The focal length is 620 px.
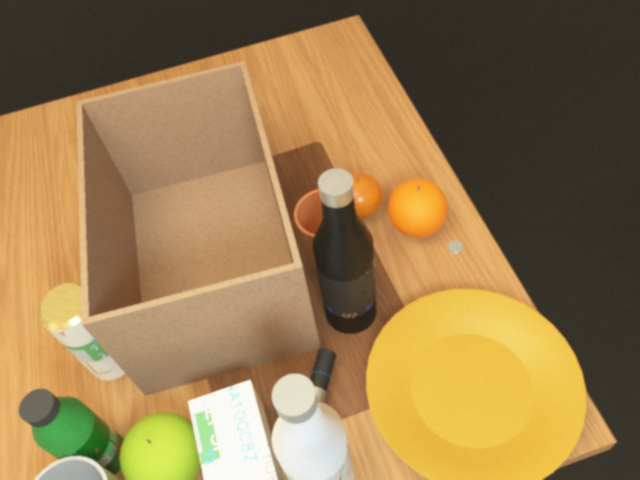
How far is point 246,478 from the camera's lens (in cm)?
55.0

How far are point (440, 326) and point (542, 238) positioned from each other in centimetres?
112.5

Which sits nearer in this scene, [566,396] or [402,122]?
[566,396]

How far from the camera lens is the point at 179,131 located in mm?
780

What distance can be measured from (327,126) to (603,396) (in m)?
0.996

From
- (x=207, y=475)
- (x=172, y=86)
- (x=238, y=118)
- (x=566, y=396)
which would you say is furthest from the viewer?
(x=238, y=118)

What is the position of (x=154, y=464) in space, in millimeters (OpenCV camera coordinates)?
(-152, 206, 569)

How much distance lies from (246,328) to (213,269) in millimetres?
166

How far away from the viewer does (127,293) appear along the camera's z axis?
2.278 ft

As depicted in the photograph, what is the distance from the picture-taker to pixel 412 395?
648 mm

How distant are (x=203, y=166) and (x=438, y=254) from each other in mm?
335

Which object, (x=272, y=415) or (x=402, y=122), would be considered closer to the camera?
(x=272, y=415)

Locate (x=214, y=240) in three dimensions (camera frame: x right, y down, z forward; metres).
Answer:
(-0.135, 0.001, 0.790)

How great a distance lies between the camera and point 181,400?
67.5 cm

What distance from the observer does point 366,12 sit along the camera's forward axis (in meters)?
2.352

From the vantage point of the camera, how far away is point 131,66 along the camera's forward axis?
2.303 meters

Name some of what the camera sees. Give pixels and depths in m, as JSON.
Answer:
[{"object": "plate", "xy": [475, 388], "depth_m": 0.646}]

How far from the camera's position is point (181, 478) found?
1.903 feet
